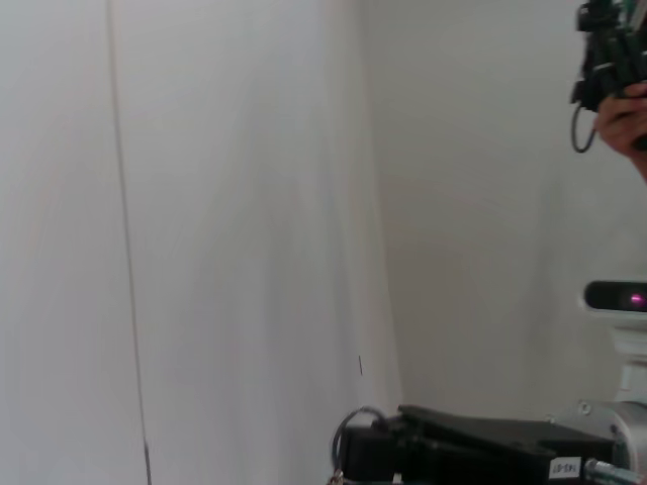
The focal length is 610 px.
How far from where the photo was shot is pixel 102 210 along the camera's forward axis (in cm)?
58.1

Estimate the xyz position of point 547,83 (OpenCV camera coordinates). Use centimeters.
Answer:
(57.4, -40.5, 154.9)

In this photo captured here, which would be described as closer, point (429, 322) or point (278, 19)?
point (278, 19)

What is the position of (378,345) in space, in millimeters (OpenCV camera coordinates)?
(142, 230, 1416)

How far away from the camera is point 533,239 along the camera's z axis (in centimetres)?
153.4

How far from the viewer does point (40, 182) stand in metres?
0.514

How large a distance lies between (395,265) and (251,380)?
88.9cm

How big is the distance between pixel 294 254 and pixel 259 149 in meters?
0.184

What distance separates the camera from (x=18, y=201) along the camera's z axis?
19.28 inches

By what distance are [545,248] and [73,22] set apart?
1.249 m

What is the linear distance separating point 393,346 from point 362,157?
484mm

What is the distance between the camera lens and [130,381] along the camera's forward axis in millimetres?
583

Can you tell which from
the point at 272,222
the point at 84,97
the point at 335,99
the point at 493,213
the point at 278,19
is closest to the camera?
the point at 84,97

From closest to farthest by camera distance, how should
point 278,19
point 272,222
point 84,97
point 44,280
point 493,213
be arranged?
1. point 44,280
2. point 84,97
3. point 272,222
4. point 278,19
5. point 493,213

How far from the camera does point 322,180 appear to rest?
47.50 inches

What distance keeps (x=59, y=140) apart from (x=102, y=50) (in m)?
0.127

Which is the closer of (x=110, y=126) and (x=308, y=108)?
(x=110, y=126)

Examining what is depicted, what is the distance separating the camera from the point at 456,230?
1.593 m

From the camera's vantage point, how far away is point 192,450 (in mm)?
661

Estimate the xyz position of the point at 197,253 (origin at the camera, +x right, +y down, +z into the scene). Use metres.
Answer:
(-0.140, 0.009, 0.726)

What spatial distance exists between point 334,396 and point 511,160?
0.820m

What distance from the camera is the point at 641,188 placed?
4.802 feet

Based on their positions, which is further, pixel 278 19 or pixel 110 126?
pixel 278 19
